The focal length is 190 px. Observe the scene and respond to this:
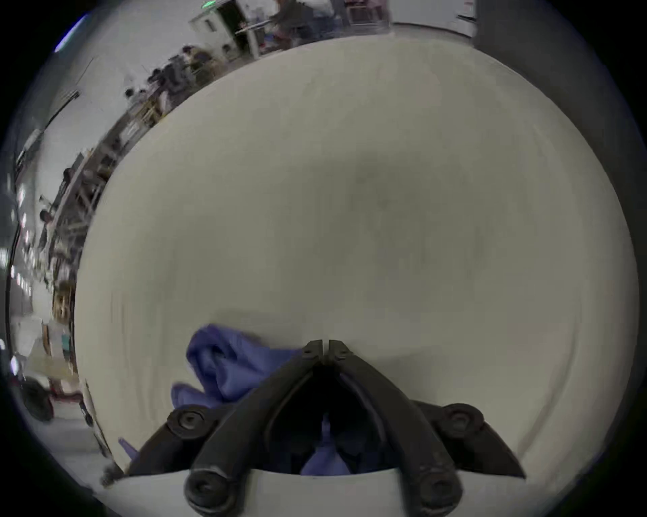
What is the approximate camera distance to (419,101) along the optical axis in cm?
14.8
